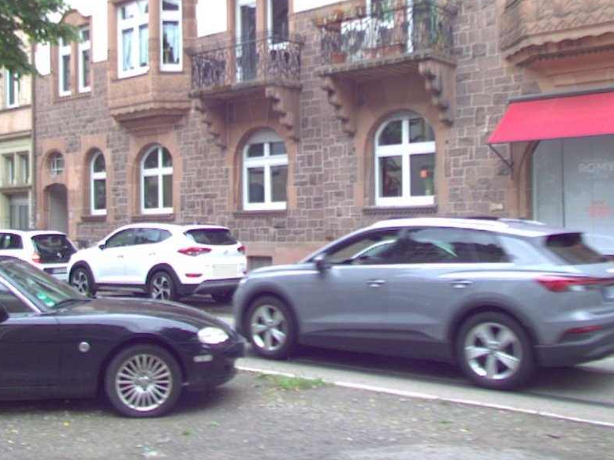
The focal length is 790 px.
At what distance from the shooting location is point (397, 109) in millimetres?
17057

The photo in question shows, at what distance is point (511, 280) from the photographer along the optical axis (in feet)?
23.9

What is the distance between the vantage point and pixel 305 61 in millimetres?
18362

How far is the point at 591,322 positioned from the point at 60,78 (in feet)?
69.9

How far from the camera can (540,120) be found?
1420 centimetres

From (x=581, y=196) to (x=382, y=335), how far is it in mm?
8603

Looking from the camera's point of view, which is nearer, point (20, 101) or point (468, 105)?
point (468, 105)

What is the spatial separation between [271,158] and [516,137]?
23.0 ft

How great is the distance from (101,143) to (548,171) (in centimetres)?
1317

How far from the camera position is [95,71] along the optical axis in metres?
23.3

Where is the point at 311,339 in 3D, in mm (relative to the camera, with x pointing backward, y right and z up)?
(-8770, 38, -1178)

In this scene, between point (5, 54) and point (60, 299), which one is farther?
point (5, 54)

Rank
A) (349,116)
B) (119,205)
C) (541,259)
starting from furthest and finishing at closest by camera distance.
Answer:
(119,205), (349,116), (541,259)

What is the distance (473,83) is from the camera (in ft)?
51.9

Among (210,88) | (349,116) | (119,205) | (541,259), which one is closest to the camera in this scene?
(541,259)

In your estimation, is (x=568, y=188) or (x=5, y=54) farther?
(x=568, y=188)

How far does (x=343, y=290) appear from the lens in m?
8.44

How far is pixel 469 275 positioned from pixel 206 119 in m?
12.9

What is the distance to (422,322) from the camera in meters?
7.91

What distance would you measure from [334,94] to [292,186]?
224 inches

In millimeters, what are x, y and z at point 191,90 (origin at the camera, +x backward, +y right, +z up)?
(-19204, -2866, 3335)

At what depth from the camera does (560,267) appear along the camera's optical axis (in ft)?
23.7

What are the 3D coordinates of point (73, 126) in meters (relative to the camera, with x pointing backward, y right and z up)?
(-23.95, -7.24, 3.12)
